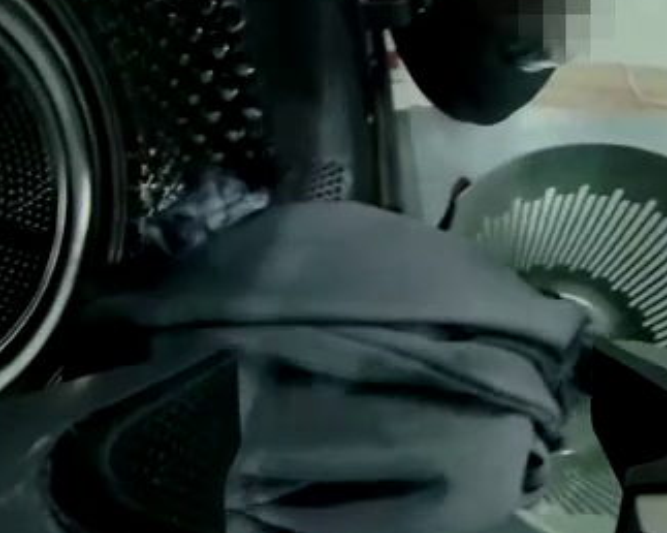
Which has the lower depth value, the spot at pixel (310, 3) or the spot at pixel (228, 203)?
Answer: the spot at pixel (310, 3)
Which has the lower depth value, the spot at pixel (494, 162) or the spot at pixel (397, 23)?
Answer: the spot at pixel (397, 23)
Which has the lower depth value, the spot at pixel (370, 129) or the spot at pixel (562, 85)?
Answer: the spot at pixel (370, 129)
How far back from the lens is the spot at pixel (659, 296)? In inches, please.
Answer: about 10.8 in
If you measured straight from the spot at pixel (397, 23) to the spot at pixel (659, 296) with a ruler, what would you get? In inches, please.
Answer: about 17.9 in
